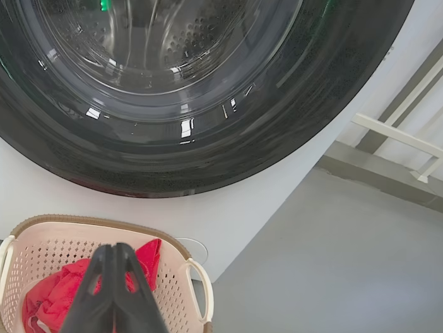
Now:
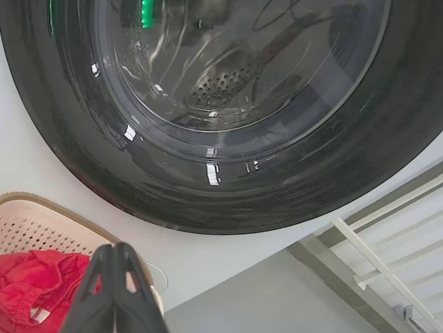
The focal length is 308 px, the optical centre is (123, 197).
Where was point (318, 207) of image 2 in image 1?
[328, 115]
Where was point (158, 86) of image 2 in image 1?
[116, 64]
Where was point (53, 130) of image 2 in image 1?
[36, 147]
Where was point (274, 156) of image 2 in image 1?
[259, 82]
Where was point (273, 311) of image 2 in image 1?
[337, 239]
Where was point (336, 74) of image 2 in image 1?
out of view
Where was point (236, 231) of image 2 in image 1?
[253, 173]
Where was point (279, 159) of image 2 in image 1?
[265, 83]
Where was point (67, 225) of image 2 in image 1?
[90, 231]
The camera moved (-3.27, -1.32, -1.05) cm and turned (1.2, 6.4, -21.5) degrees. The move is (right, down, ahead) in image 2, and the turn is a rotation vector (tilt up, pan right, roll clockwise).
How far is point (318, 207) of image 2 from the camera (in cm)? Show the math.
Match in image 1: (328, 115)
Lens distortion: small
Corrected for the turn = (328, 115) rotated by (-1.2, -6.4, 21.5) degrees = (295, 196)
Disparity in x = 295 - 318 = -23 px
Pixels from centre = 295 - 123 = 172 px
Depth = (focal length * move right - pixels from centre * move ahead) / disparity = (308 * (-3.27) - 172 * (-1.05)) / (-23) = (-1007.16 - (-180.6)) / (-23) = -826.56 / (-23) = 35.9 cm
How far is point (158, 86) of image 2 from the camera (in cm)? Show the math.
Match in image 1: (116, 64)
Lens distortion: small
Corrected for the turn = (116, 64) rotated by (-1.2, -6.4, 21.5) degrees = (130, 72)
Disparity in x = 130 - 158 = -28 px
Pixels from centre = 130 - 123 = 7 px
Depth = (focal length * move right - pixels from centre * move ahead) / disparity = (308 * (-3.27) - 7 * (-1.05)) / (-28) = (-1007.16 - (-7.35)) / (-28) = -999.81 / (-28) = 35.7 cm
